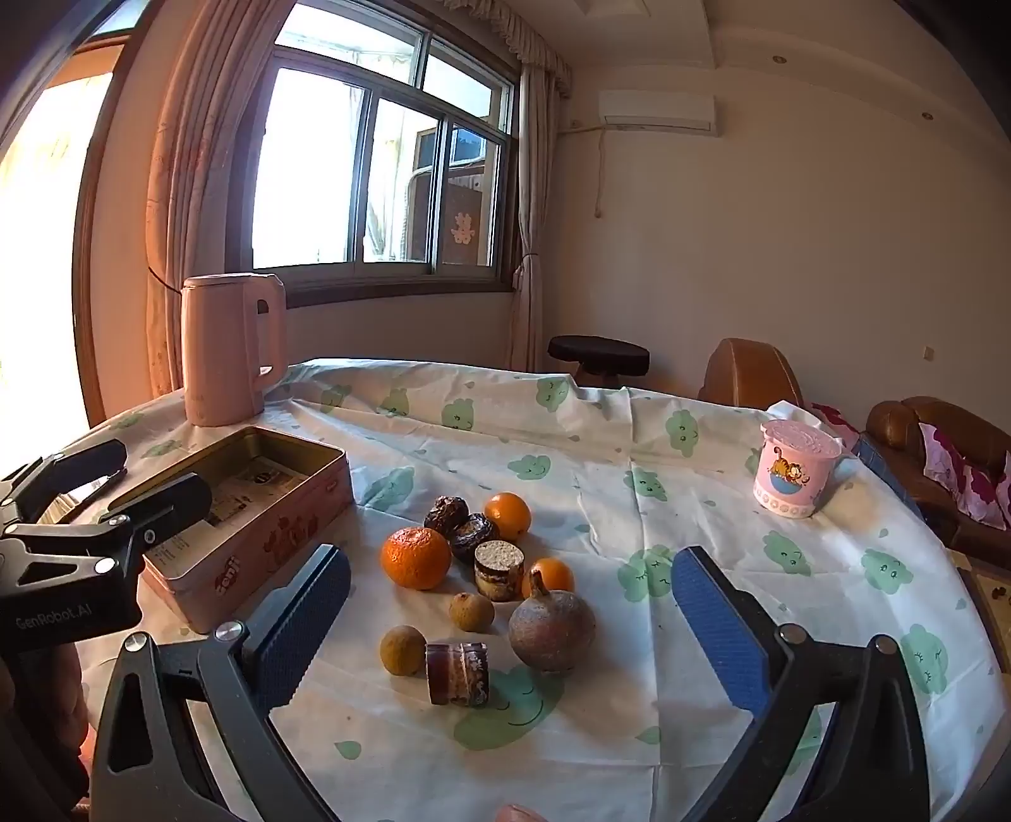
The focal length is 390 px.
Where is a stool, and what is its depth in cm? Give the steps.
Position in the image: (601, 358)
Edge pixels: (548, 352), (647, 371)
Apparent size = sqrt((647 - 548)**2 + (371 - 352)**2) = 101 px
Actual size ~ 57.6 cm
Depth = focal length * actual size / apparent size = 390 * 57.6 / 101 = 222.4 cm
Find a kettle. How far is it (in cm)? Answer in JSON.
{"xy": [226, 384], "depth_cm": 44.1}
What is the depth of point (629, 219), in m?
2.167
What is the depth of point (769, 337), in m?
1.965
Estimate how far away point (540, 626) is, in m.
0.179
